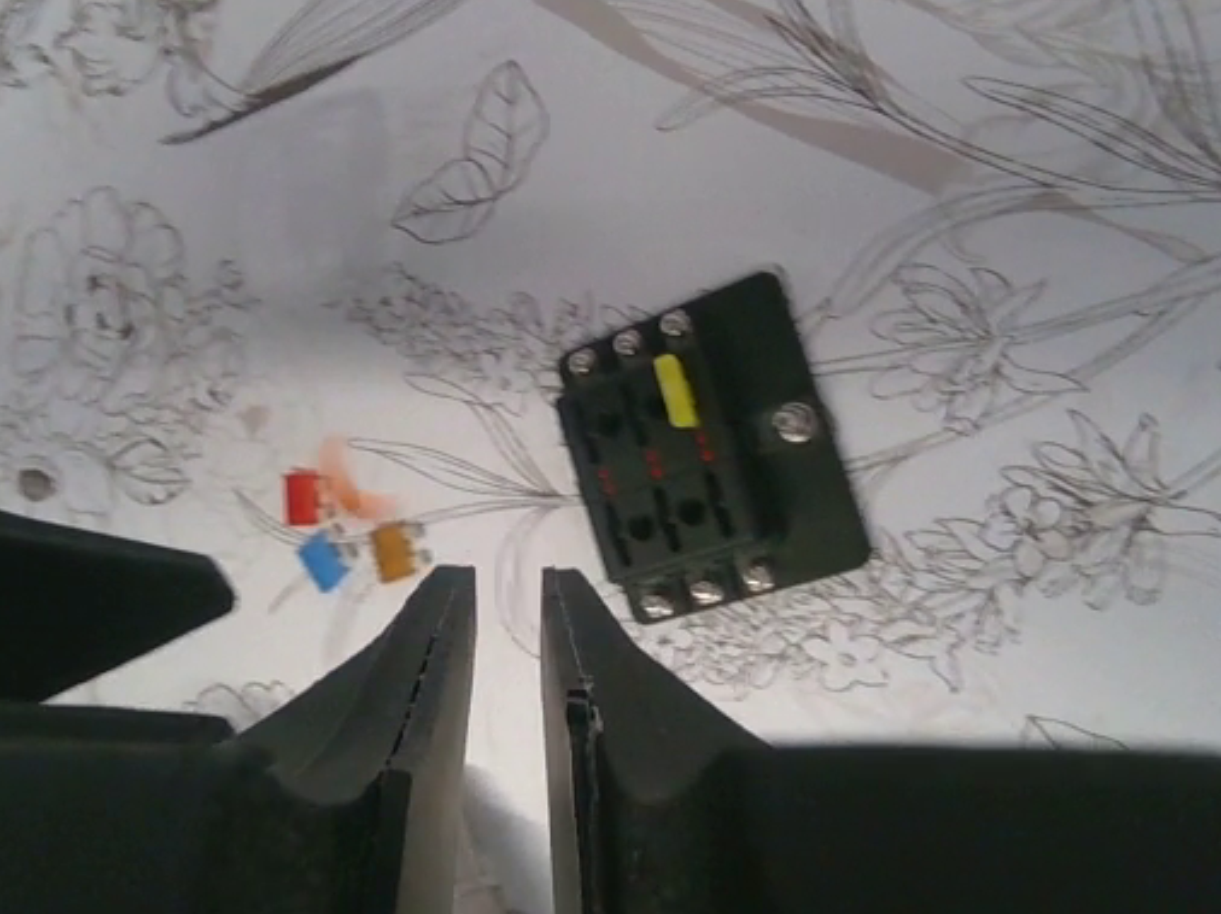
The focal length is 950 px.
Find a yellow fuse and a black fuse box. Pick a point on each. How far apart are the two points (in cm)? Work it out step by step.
Yellow fuse: pixel (669, 372), depth ≈ 24.9 cm
Black fuse box: pixel (696, 423), depth ≈ 25.5 cm
Difference in the image plane ≈ 1.5 cm
Depth difference = 25.5 − 24.9 = 0.6 cm
Distance = √(difference in the image plane² + depth difference²) = √(1.5² + 0.6²) = 1.6 cm
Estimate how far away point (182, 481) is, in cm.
37.2
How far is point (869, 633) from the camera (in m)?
0.255
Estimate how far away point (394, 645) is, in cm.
10.7
